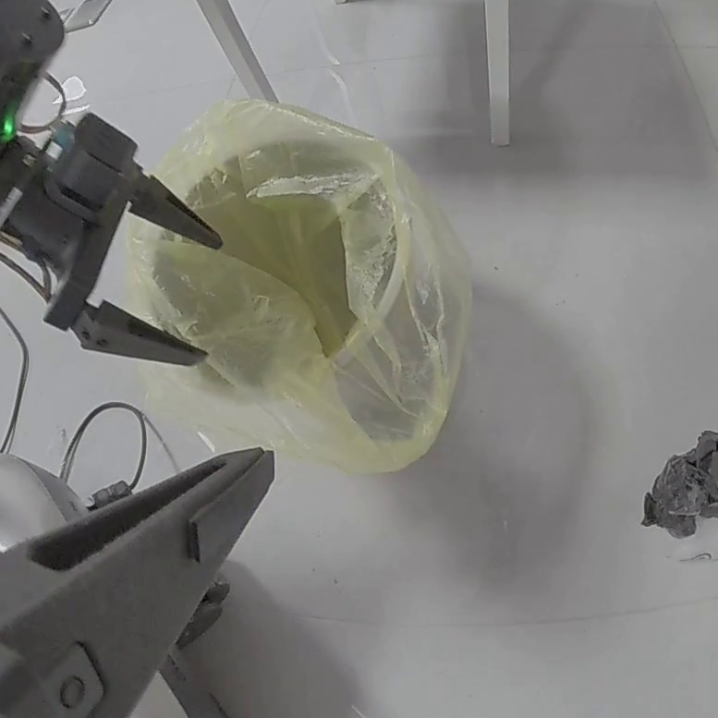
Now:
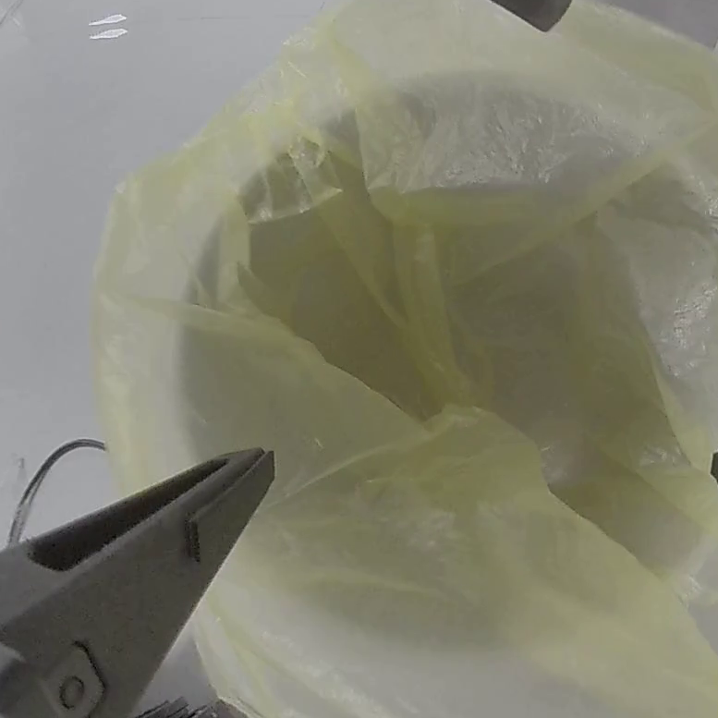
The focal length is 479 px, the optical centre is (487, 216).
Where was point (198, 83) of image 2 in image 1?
[156, 146]
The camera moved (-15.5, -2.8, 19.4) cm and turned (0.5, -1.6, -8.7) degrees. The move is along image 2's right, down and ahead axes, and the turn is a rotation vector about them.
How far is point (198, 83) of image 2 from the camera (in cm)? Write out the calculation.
Match in image 1: (156, 146)
Lens distortion: too large to triangulate
Depth: about 55.6 cm
